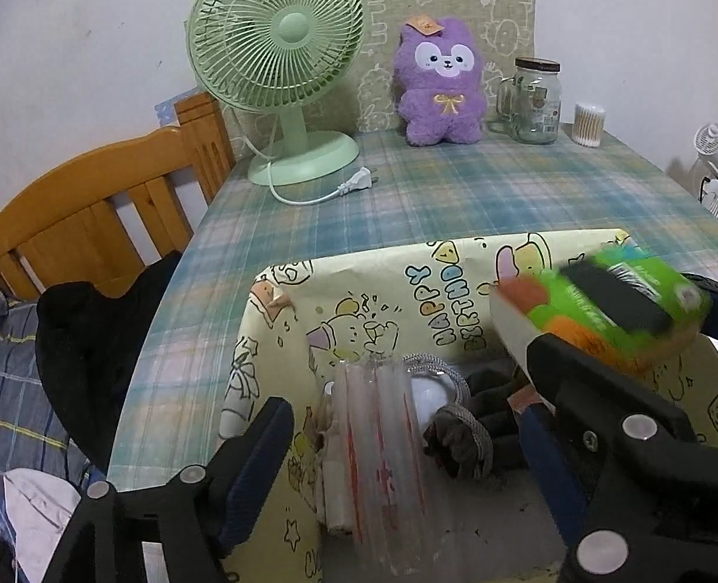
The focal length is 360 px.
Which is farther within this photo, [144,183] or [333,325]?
[144,183]

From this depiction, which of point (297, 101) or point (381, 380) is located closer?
point (381, 380)

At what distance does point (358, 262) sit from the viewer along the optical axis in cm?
16.3

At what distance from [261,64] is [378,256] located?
307mm

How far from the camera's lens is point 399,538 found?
4.86 inches

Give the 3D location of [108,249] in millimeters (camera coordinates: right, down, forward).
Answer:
(-576, -100, 674)

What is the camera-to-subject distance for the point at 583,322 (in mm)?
97

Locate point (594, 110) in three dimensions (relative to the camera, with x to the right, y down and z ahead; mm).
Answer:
(380, -313, 449)

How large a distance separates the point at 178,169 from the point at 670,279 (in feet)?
2.290

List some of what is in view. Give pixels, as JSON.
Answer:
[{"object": "clear plastic bags", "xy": [379, 448]}]

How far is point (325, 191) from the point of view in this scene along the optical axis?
0.439 metres

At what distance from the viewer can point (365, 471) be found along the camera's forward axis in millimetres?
143

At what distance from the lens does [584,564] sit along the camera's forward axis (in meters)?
0.029

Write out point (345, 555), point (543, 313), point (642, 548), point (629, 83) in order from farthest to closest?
1. point (629, 83)
2. point (345, 555)
3. point (543, 313)
4. point (642, 548)

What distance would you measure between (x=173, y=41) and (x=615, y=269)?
686 millimetres

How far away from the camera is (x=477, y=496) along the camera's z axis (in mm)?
156

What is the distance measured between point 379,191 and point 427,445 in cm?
32.3

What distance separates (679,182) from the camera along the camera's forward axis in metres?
0.643
